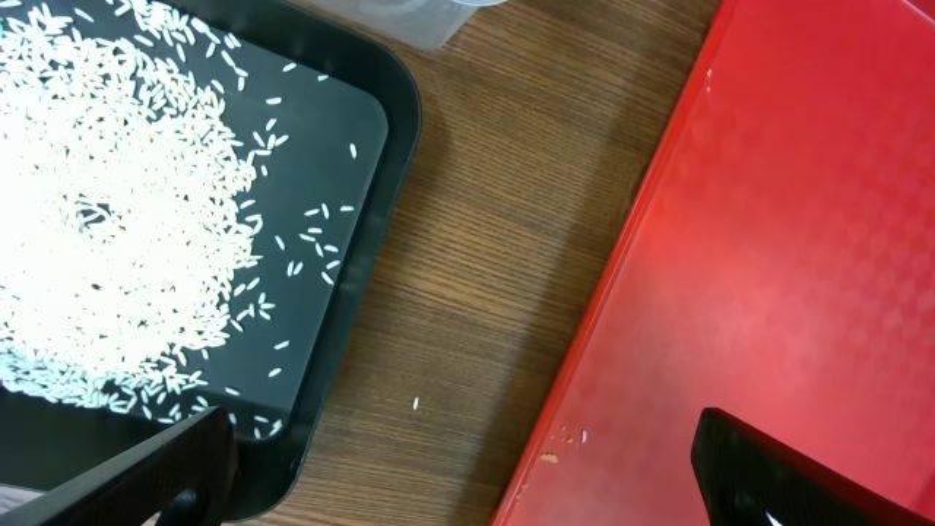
If the end effector should aim straight at the shallow black rectangular tray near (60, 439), what in-plane move is needed?
Answer: Left: 6.4 inches; down: 2.8 inches
4 inches forward along the gripper axis — would that still leave it short of the shallow black rectangular tray? (yes/no)
Answer: No
